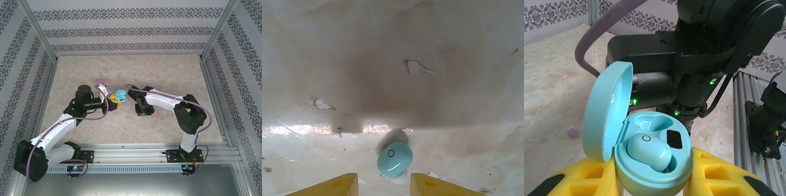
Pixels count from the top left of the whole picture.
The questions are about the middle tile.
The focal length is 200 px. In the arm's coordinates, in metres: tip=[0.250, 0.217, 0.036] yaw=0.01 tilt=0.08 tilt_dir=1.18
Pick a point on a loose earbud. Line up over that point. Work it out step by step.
Loose earbud: at (395, 159)
Spot straight below the gripper: (383, 155)
Error right in the image ≈ 0.006 m
Error up in the image ≈ -0.001 m
Image right, in the arm's axes = (cos(yaw), sin(yaw)) = (cos(0.01), sin(0.01)) = (1.000, 0.010)
Image up, in the arm's axes = (-sin(yaw), cos(yaw)) = (-0.010, 1.000)
Move = error right × image right + error up × image up = 0.006 × (1.000, 0.010) + (-0.001) × (-0.010, 1.000) = (0.006, -0.001) m
Target = tip + move = (0.250, 0.217) + (0.006, -0.001) = (0.256, 0.216) m
Length of the move = √(0.006² + (-0.001)²) = 0.006 m
Lined up already (within 0.02 m)? 0.006 < 0.02, so yes
